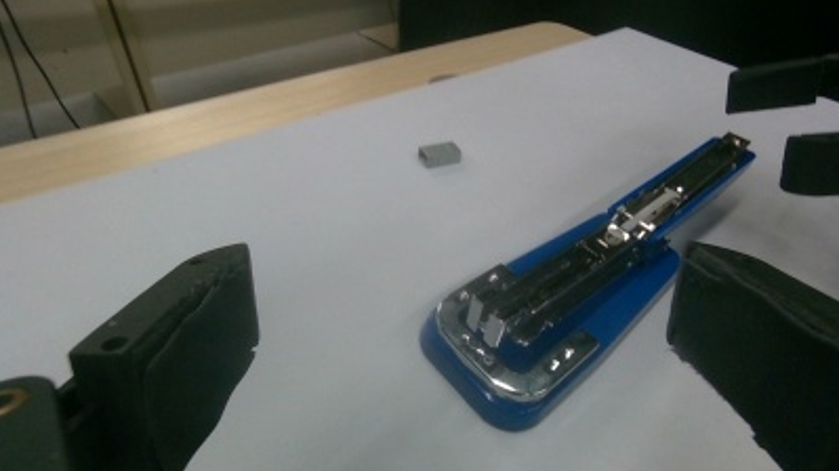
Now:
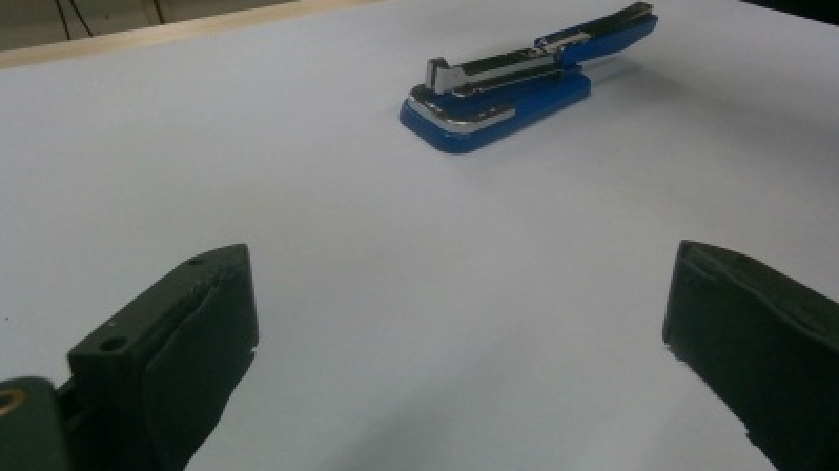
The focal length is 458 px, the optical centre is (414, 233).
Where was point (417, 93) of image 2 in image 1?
[453, 326]
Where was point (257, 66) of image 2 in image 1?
[211, 226]
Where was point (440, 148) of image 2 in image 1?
[489, 419]
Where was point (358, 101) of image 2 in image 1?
[357, 303]
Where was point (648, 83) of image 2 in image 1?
[745, 244]
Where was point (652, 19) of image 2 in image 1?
[750, 158]
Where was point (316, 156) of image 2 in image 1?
[293, 447]
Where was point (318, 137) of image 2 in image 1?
[297, 395]
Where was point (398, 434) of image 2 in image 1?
out of view
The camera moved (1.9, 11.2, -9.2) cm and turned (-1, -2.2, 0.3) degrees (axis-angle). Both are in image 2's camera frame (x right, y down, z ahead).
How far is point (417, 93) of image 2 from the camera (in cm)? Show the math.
In image 1: (453, 326)
Lens distortion: small
Without the rotation = (453, 326) rotated by (1, 2.2, -0.3) degrees = (471, 318)
Disparity in y = 318 - 93 = 225 px
Pixels from centre = 318 - 233 = 85 px
Depth = (focal length * move down - pixels from centre * move ahead) / disparity = (458 * 11.2 - 85 * (-9.2)) / 225 = (5129.6 - (-782)) / 225 = 5911.6 / 225 = 26.3 cm
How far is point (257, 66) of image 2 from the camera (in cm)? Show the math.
In image 1: (211, 226)
Lens distortion: small
Without the rotation = (211, 226) rotated by (1, 2.2, -0.3) degrees = (232, 219)
Disparity in y = 219 - 66 = 153 px
Pixels from centre = 219 - 233 = -14 px
Depth = (focal length * move down - pixels from centre * move ahead) / disparity = (458 * 11.2 - (-14) * (-9.2)) / 153 = (5129.6 - 128.8) / 153 = 5000.8 / 153 = 32.7 cm
